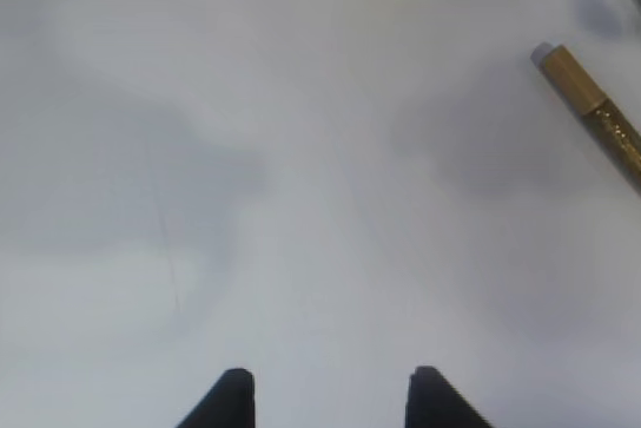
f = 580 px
1. I need the distance between the fingertips and the gold glue at pixel [620, 146].
20.6 cm
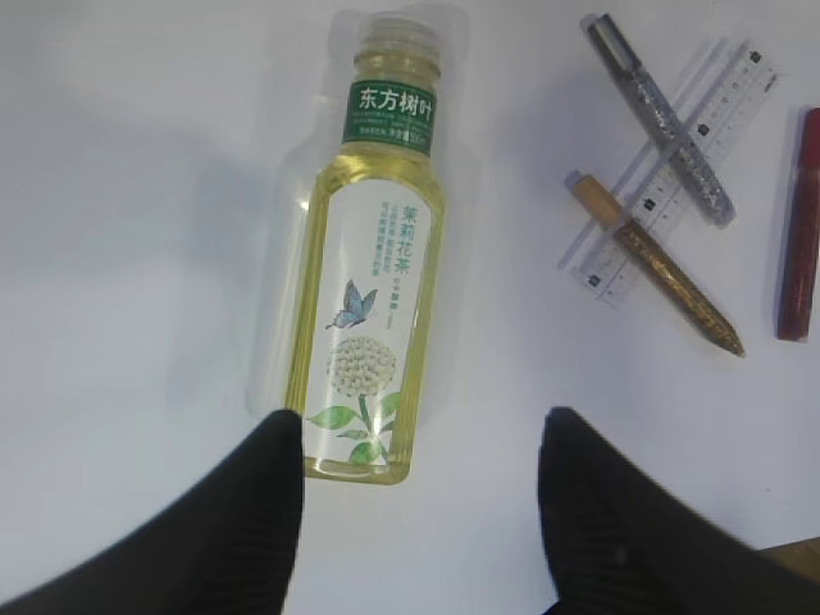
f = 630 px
2. I need the distance between the fingertips and the bottle at pixel [373, 276].
14.6 cm
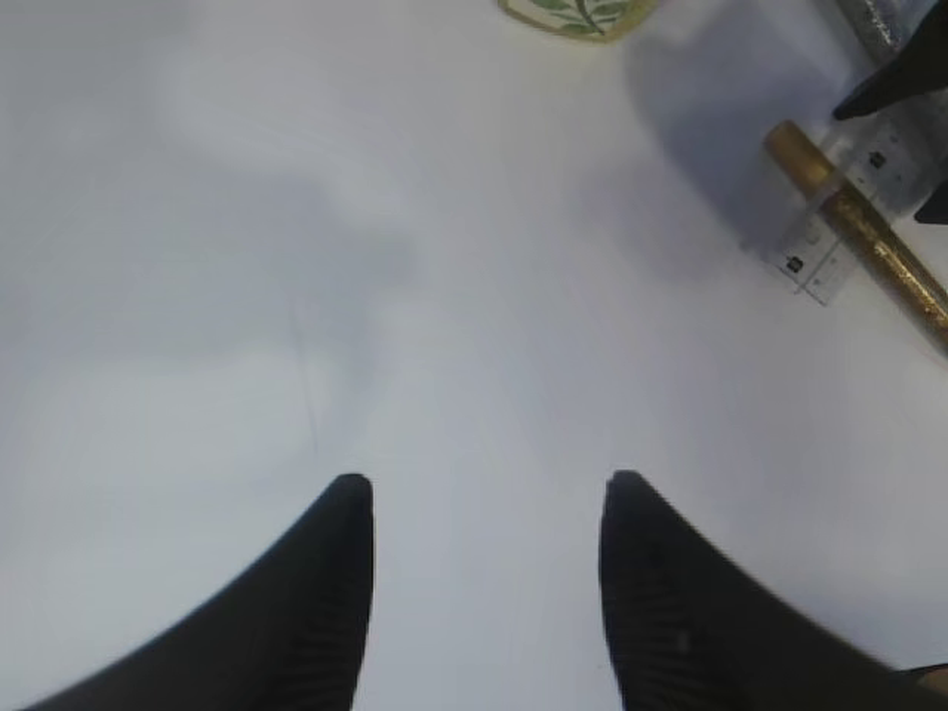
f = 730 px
3. I need the distance between the fingertips and the ruler at pixel [815, 252].
20.6 cm
